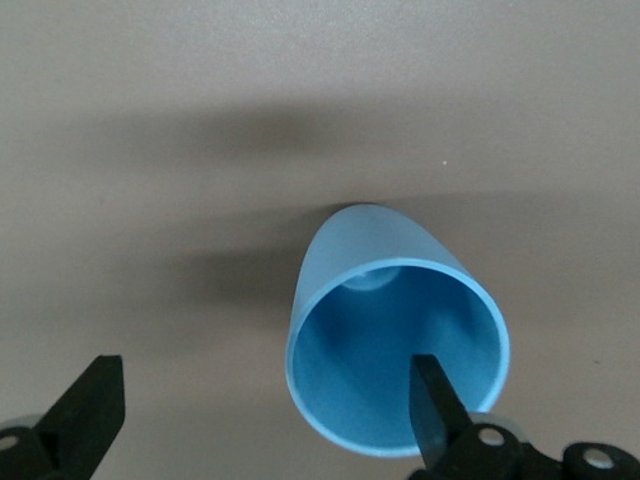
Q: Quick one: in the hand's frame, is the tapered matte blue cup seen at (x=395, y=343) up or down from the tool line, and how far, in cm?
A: 2.6 centimetres down
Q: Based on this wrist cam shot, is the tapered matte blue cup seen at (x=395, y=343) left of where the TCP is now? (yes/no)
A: no
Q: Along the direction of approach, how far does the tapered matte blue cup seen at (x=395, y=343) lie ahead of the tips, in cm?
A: 7.8 centimetres
